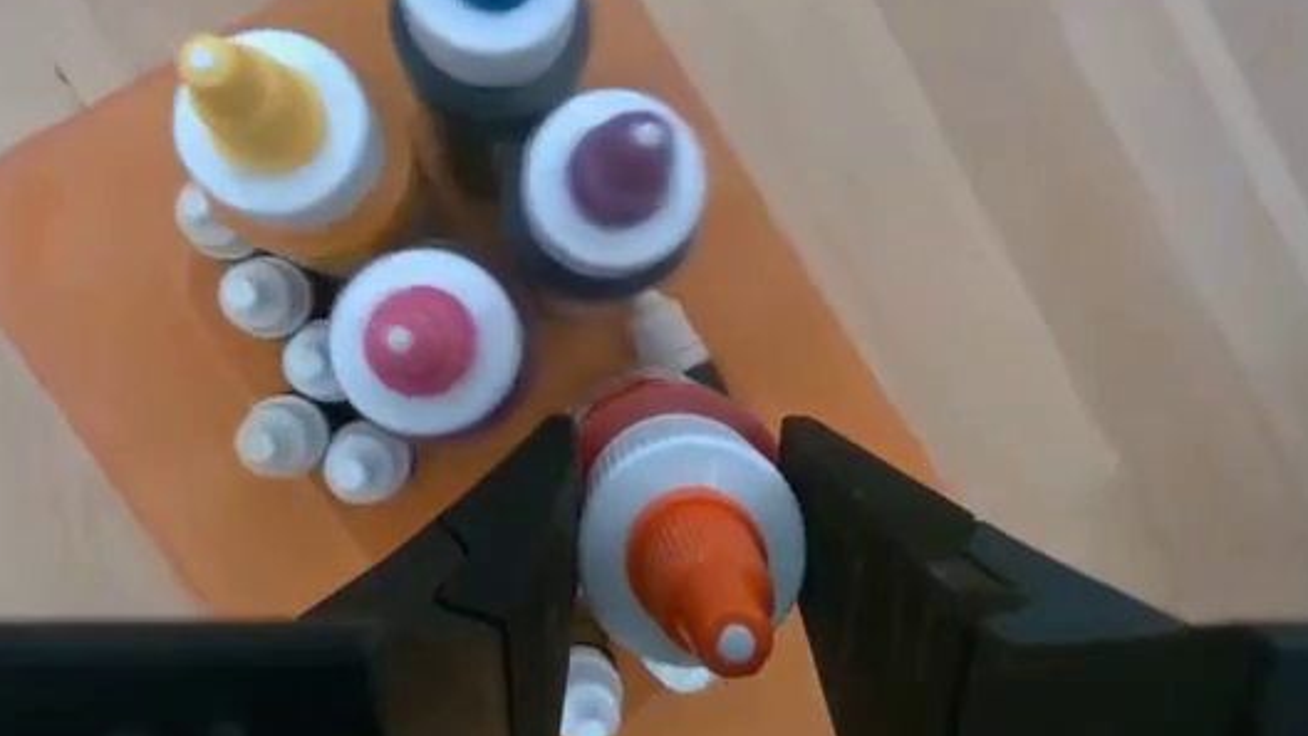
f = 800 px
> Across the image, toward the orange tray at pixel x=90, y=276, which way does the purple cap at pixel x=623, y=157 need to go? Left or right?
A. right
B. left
B
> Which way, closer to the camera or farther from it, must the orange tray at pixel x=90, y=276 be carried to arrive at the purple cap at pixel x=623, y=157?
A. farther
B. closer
B
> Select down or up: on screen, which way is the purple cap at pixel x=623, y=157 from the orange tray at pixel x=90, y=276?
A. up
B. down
A
